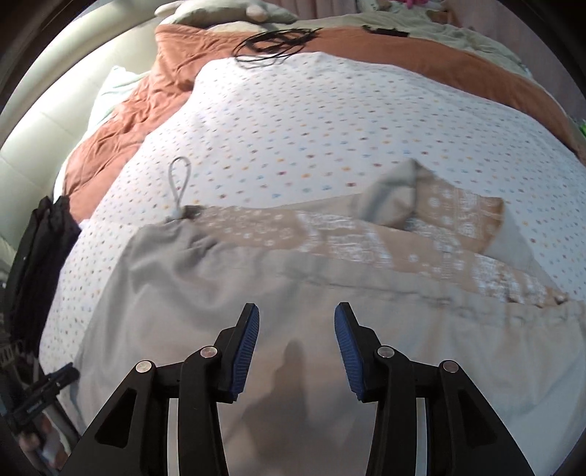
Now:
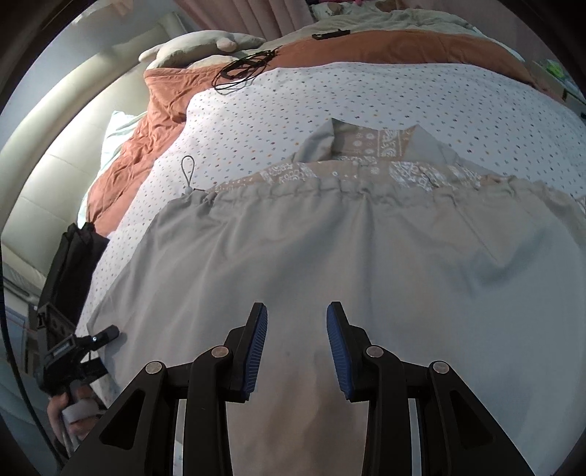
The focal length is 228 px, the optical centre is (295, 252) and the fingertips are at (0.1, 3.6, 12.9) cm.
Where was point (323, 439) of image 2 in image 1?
out of view
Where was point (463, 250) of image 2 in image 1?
[516, 394]
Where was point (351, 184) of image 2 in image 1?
[432, 283]
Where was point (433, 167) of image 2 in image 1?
[512, 273]
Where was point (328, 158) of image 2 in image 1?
[402, 224]
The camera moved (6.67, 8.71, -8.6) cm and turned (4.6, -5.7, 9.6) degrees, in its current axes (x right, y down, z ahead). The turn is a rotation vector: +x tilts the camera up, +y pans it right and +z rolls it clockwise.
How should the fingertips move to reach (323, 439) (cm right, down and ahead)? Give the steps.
Match in image 1: out of view, so can't triangulate
Estimated depth ~ 12.5 cm
Right of the camera ~ 2.1 cm
Down from the camera ~ 13.9 cm
From the fingertips = (right, down, depth) - fingertips = (2.1, 13.9, 12.5) - (0.1, 3.6, 12.9) = (2.0, 10.3, -0.4) cm
Between the fingers? no
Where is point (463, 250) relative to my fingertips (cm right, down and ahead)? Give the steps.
Match in image 1: (516, 394)
Lens distortion: too large to triangulate
Estimated depth ~ 16.5 cm
Right of the camera ~ 15.3 cm
Down from the camera ~ -0.2 cm
From the fingertips = (right, down, depth) - fingertips = (15.3, -0.2, 16.5) - (0.1, 3.6, 12.9) = (15.2, -3.8, 3.6) cm
Between the fingers? no
